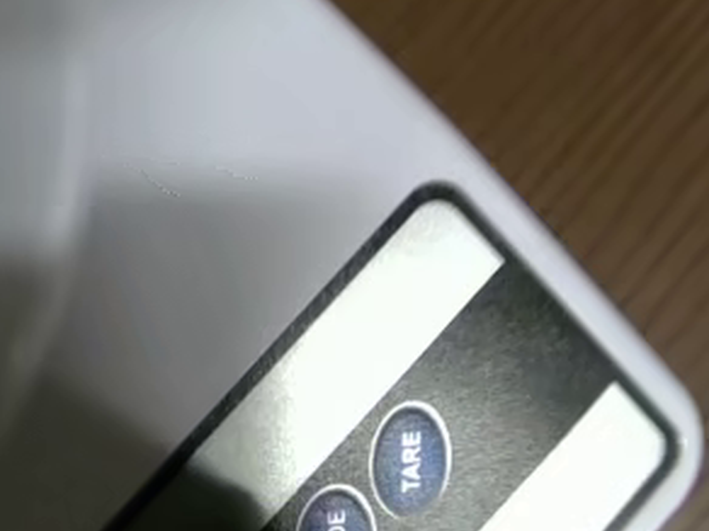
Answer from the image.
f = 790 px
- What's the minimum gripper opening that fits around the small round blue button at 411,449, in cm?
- Something like 1.1 cm.
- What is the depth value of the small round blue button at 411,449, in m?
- About 0.103 m.
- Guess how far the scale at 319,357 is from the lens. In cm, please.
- Maybe 9.8 cm.
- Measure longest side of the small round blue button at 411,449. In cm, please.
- 1.5 cm or so.
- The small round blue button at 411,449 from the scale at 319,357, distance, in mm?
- Best guess: 18 mm.
